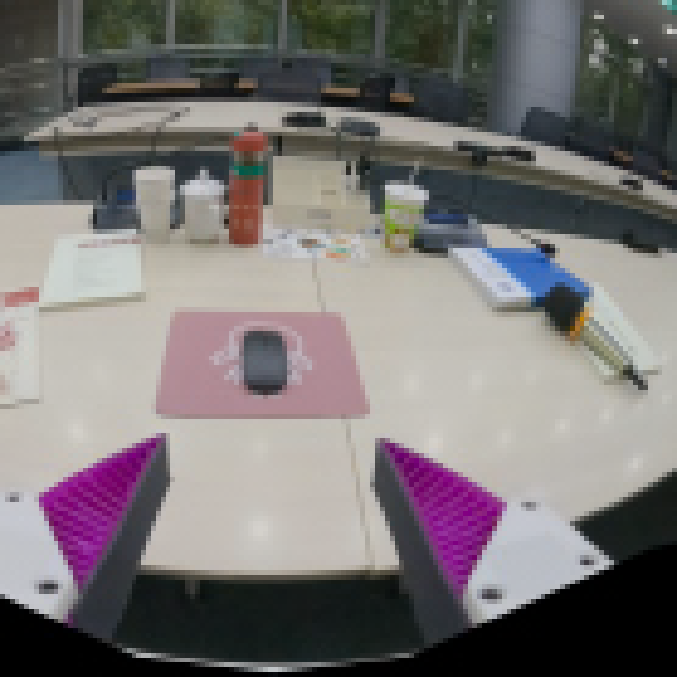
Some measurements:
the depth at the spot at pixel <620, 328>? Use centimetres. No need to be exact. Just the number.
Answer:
76
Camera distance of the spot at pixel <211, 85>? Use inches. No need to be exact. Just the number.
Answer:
102
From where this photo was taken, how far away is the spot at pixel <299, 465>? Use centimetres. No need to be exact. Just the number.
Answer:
45
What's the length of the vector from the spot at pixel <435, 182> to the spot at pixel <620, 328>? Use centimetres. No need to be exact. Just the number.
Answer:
317
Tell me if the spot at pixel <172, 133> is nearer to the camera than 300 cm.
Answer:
Yep.
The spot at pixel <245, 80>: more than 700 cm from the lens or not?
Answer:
Nope.
